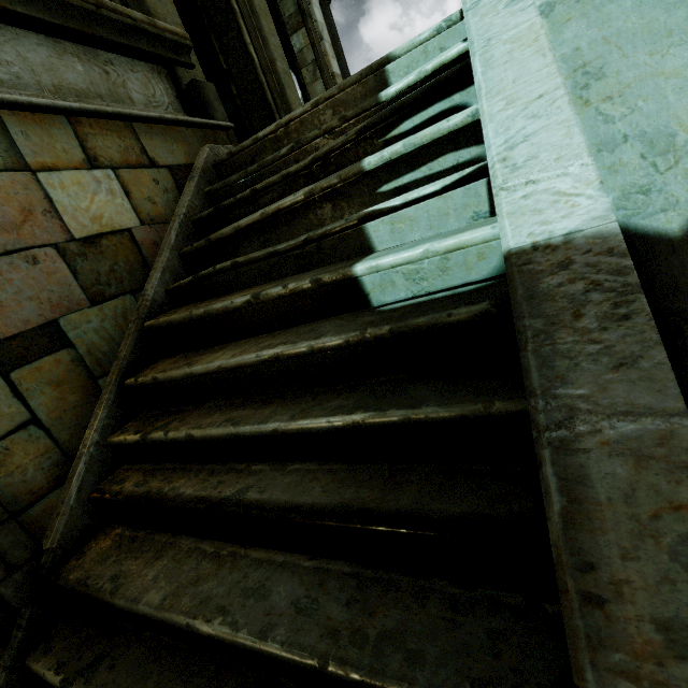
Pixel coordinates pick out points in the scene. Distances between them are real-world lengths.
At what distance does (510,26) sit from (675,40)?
72 centimetres

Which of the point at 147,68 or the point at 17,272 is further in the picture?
the point at 147,68

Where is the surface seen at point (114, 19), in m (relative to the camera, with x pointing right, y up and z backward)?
(-1.88, 2.66, -2.82)

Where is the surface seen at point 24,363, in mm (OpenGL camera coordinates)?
(-1824, -113, -1962)

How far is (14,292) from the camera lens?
77.8 inches

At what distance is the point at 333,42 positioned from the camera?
9.71 meters

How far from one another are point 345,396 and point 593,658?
103cm

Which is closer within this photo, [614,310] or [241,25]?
[614,310]

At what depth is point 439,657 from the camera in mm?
928

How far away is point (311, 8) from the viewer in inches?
297

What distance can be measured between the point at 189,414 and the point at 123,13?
3.44m

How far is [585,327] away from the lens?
0.96 m

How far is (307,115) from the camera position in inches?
110

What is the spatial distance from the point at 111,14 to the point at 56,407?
3.15 metres

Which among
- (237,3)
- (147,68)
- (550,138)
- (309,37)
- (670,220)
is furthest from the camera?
(309,37)

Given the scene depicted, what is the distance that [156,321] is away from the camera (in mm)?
2406

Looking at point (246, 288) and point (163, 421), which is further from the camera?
point (246, 288)

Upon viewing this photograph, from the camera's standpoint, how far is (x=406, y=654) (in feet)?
3.15

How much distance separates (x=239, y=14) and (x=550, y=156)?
237 inches

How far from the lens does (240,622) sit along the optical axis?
1216 millimetres

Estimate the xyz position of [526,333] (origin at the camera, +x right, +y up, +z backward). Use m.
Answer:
(0.55, 0.03, -1.04)

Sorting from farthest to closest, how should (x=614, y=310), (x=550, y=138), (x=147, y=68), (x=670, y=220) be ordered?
1. (x=147, y=68)
2. (x=550, y=138)
3. (x=670, y=220)
4. (x=614, y=310)

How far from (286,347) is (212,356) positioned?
2.07ft
